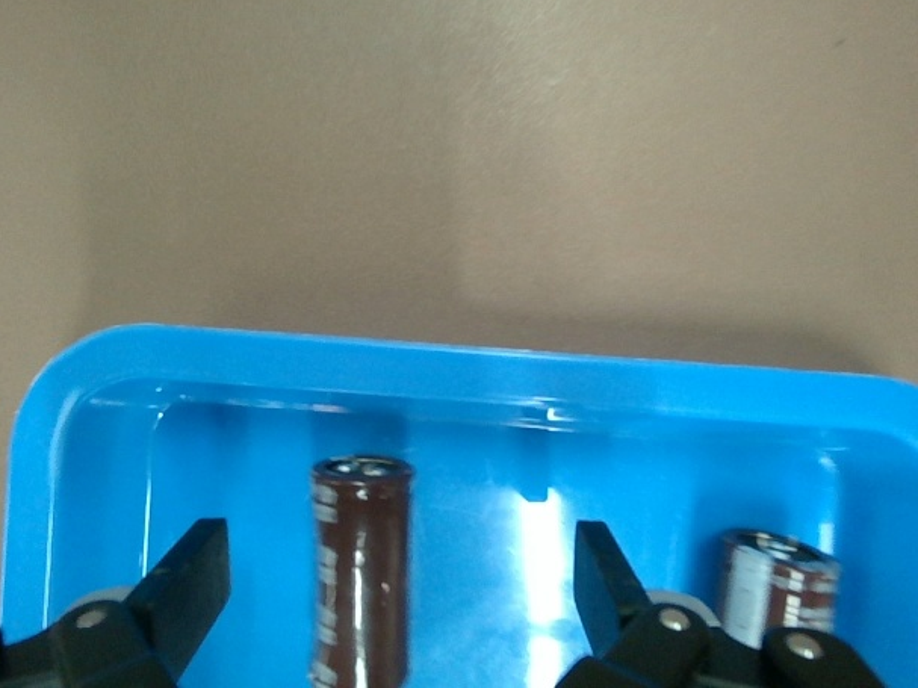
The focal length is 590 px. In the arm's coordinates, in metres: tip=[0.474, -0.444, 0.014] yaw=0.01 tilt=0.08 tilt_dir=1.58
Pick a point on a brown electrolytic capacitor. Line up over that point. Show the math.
Brown electrolytic capacitor: pixel (362, 569)
Spot straight below the gripper: (402, 553)
Gap right in the picture ≈ -0.009 m
Gap up in the picture ≈ 0.002 m
Picture right, in the arm's axes = (cos(yaw), sin(yaw)) = (cos(0.01), sin(0.01)) = (1.000, 0.010)
Picture up, in the arm's axes = (-sin(yaw), cos(yaw)) = (-0.010, 1.000)
Move = gap right × picture right + gap up × picture up = -0.009 × (1.000, 0.010) + 0.002 × (-0.010, 1.000) = (-0.009, 0.002) m
Target = tip + move = (0.474, -0.444) + (-0.009, 0.002) = (0.465, -0.442) m
Distance to move = √((-0.009)² + 0.002²) = 0.009 m
Lined up to begin with (within 0.02 m)? 0.009 < 0.02, so yes
